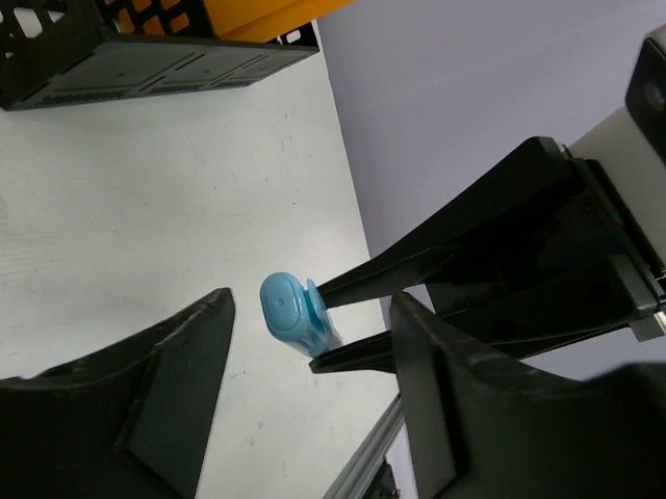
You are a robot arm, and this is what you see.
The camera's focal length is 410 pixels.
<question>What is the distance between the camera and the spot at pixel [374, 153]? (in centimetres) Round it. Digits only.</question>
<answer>69</answer>
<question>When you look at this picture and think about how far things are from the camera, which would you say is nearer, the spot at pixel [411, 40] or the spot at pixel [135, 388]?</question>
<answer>spot at pixel [135, 388]</answer>
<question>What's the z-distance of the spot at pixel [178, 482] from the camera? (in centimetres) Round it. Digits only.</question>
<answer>10</answer>
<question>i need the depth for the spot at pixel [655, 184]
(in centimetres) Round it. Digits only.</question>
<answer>13</answer>
